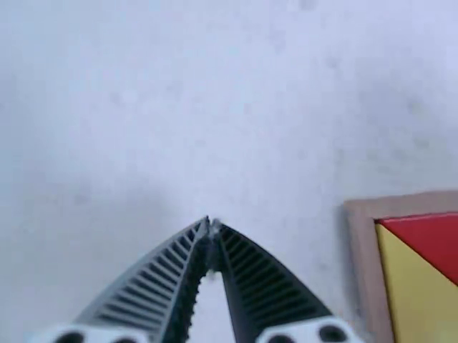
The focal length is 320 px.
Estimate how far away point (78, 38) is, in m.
0.155
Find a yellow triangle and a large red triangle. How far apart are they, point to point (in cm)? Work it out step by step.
Yellow triangle: at (424, 296), depth ≈ 13.7 cm
Large red triangle: at (430, 234), depth ≈ 14.1 cm
Offset in the image plane ≈ 2.6 cm
Depth offset = 14.1 - 13.7 = 0.4 cm
Distance = √(offset in the image plane² + depth offset²) = √(2.6² + 0.4²) = 2.6 cm
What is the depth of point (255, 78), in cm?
15.4
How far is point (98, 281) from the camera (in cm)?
14.3
